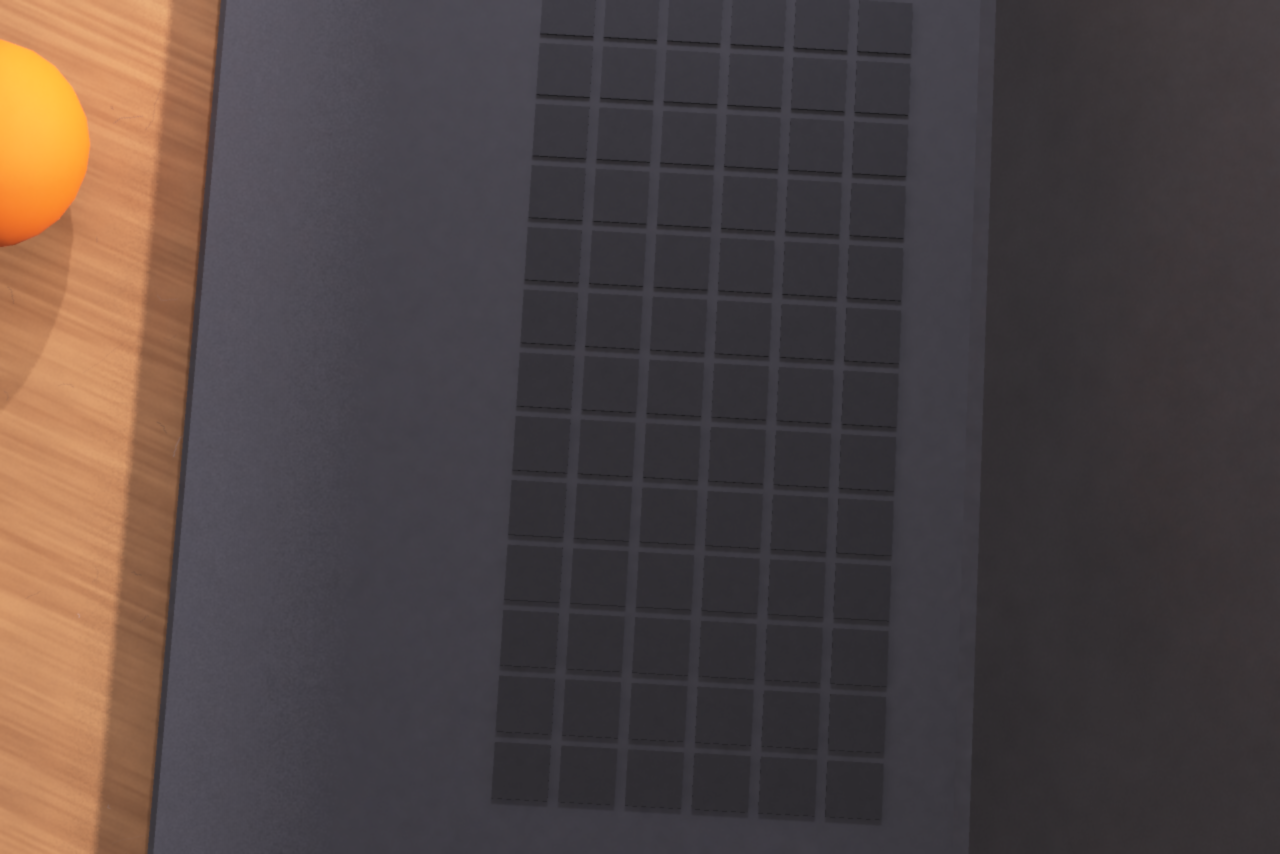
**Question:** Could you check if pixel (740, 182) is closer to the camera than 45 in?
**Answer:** Yes.

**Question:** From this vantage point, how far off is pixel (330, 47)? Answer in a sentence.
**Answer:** That's 35.2 in.

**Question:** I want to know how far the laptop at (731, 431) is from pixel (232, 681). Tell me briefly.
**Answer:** 6.3 in

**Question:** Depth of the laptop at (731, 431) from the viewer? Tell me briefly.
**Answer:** Depth: 34.3 in.

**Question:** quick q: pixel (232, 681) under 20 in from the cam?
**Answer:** No.

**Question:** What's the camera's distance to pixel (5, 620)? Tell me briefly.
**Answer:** Roughly 34.3 in.

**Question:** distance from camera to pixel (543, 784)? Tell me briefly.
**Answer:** Roughly 33.5 in from the viewpoint.

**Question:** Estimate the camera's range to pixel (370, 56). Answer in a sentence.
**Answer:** It's 35.2 in away.

